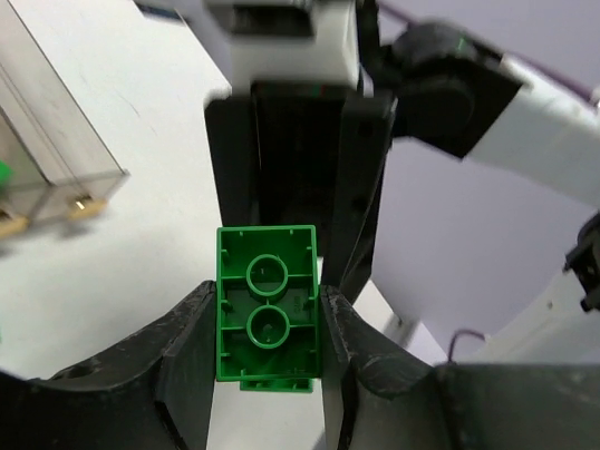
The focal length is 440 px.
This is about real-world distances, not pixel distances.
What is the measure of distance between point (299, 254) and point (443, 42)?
7.14 inches

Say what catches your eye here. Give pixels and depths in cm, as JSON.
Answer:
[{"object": "bright green brick", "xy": [267, 322], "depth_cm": 13.6}, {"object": "containers", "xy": [16, 140], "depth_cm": 35.0}]

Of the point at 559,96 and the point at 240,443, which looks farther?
the point at 240,443

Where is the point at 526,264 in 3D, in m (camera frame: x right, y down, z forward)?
(0.383, 0.067, 0.744)

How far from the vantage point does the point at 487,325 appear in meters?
0.796

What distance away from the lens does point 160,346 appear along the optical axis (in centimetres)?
8.8

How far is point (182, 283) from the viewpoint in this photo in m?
0.476

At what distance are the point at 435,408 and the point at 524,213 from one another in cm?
77.3

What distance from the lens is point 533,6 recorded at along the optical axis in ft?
2.146

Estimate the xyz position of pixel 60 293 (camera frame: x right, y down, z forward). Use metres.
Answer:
(-0.208, 0.060, 0.369)

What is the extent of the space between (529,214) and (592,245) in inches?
13.92

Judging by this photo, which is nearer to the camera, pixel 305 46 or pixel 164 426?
pixel 164 426

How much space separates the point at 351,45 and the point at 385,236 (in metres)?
0.658

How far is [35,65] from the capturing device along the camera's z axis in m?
0.434

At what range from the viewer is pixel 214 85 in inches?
30.69

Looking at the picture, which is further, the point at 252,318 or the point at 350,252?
the point at 350,252

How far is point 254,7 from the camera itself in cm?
16.9

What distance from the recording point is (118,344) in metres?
0.090
